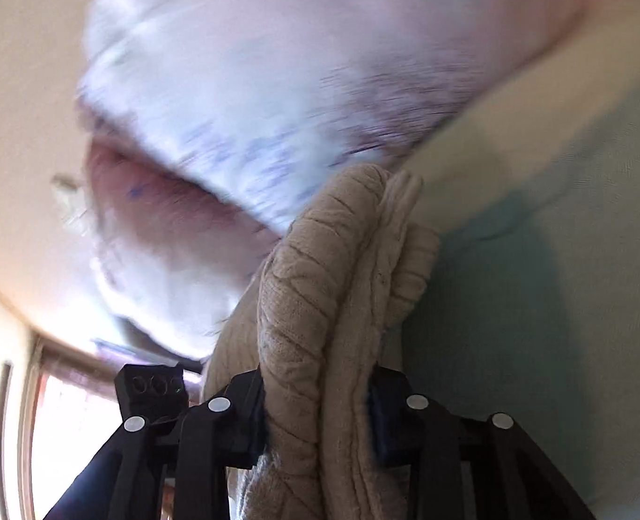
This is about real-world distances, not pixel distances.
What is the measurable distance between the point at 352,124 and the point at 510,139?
0.105m

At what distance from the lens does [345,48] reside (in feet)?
0.432

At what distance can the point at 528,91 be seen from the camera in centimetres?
11.2

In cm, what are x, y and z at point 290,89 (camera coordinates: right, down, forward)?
(-1.9, -11.0, 16.2)

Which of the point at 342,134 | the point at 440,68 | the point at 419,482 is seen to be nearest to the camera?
the point at 419,482

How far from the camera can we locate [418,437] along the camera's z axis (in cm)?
6.4

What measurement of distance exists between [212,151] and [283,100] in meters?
0.092

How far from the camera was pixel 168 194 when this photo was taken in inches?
12.98

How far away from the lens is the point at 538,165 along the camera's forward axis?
11.3 cm

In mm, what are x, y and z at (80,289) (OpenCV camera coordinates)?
(-910, 98, 811)

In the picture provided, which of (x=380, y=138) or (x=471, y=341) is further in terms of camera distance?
(x=380, y=138)

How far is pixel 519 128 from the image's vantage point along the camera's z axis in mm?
122

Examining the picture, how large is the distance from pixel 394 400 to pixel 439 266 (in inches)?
4.08

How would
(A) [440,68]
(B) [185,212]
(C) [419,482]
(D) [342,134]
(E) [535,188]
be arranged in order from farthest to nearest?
(B) [185,212] > (D) [342,134] > (A) [440,68] > (E) [535,188] > (C) [419,482]

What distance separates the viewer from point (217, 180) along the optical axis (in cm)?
27.1

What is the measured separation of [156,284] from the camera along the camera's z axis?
1.256 feet

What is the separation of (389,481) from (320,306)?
63 mm

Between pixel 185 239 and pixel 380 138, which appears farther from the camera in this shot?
pixel 185 239

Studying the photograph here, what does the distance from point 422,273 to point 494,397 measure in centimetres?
6.7

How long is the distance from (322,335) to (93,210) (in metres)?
0.398

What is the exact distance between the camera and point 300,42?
5.13 inches

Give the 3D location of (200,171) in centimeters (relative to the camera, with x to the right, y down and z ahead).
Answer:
(-12.0, -9.1, 26.3)

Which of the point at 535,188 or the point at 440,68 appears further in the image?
the point at 440,68
